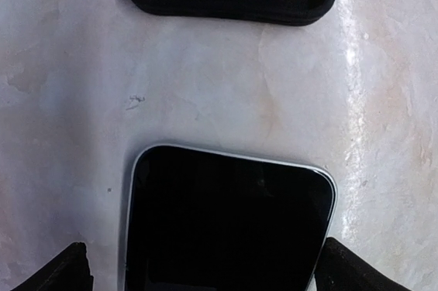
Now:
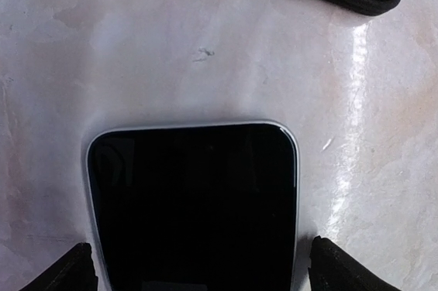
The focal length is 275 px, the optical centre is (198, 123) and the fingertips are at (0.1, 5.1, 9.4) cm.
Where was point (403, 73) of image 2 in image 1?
[353, 78]
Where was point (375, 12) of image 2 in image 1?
[306, 22]
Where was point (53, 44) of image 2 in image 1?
[12, 108]
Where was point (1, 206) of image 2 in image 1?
out of view
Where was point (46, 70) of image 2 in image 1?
[10, 131]
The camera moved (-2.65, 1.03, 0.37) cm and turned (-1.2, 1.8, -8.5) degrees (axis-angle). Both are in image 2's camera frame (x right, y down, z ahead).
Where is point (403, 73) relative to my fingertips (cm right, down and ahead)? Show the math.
Same point in image 1: (353, 78)
Lens distortion: too large to triangulate
Depth by eye ≈ 9.0 cm
Right of the camera ≈ 8.5 cm
Down from the camera ≈ -2.1 cm
From the fingertips = (right, down, depth) - fingertips = (8.5, -2.1, 9.0) - (0.1, 5.1, 9.4) = (8.4, -7.2, -0.4) cm
Between the fingers? no
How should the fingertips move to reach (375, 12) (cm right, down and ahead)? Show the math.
Same point in image 1: (306, 22)
Lens distortion: too large to triangulate
Depth by eye ≈ 8.1 cm
Right of the camera ≈ 6.6 cm
Down from the camera ≈ -4.1 cm
From the fingertips = (right, down, depth) - fingertips = (6.6, -4.1, 8.1) - (0.1, 5.1, 9.4) = (6.5, -9.2, -1.3) cm
Between the fingers? no
